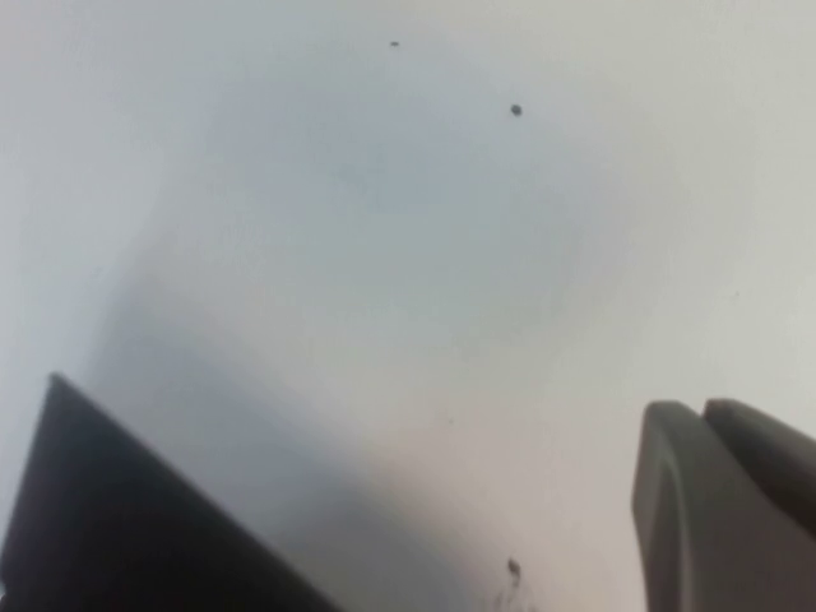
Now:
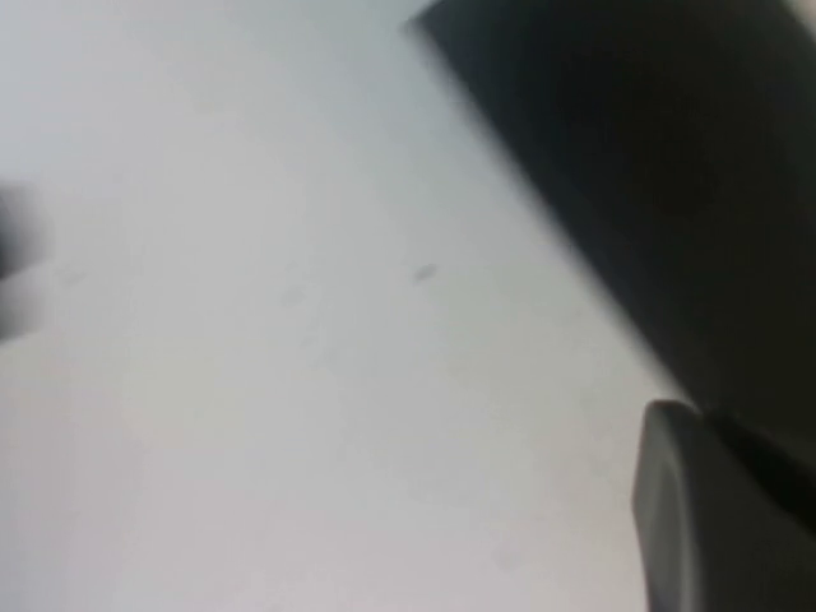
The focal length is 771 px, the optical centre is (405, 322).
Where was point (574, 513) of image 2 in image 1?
out of view
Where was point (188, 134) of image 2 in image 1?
out of view
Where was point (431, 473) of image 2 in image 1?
out of view
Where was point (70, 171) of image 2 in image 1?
out of view
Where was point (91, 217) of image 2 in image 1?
out of view
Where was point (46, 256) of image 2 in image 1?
out of view
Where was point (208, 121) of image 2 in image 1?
out of view
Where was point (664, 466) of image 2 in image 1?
on the gripper
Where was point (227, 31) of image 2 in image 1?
out of view
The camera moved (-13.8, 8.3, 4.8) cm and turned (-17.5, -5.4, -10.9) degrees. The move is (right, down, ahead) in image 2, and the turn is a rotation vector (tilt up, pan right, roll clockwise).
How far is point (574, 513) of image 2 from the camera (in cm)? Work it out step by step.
In image 1: out of view, so can't triangulate
Depth by eye: about 23.6 cm
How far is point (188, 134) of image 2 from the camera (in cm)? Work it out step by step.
In image 1: out of view, so can't triangulate
Depth by eye: about 27.0 cm
